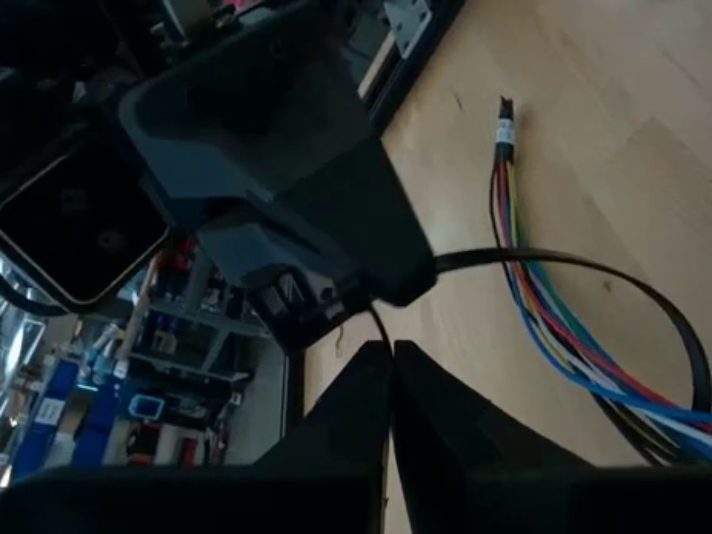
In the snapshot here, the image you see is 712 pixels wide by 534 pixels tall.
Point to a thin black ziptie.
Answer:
(595, 268)

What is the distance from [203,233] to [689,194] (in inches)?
7.49

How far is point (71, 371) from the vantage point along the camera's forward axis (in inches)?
162.02

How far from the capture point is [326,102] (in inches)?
4.88

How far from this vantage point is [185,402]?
3.973 metres

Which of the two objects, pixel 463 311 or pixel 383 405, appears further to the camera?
pixel 463 311

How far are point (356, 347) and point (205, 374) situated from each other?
12.266 ft

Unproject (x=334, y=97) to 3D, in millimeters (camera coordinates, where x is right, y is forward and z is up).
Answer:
(-5, 124, 42)

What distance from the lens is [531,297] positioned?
0.257 m

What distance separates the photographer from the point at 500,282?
0.964 ft

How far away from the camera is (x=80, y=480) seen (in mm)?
34

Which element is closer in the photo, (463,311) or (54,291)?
(54,291)

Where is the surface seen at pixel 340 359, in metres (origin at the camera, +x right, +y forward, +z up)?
(-0.015, 0.468, -0.087)

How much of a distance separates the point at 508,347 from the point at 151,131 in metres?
0.213

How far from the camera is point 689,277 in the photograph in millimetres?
192

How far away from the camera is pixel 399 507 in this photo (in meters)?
0.309

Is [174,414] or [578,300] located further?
[174,414]

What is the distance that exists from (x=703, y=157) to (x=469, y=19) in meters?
0.309
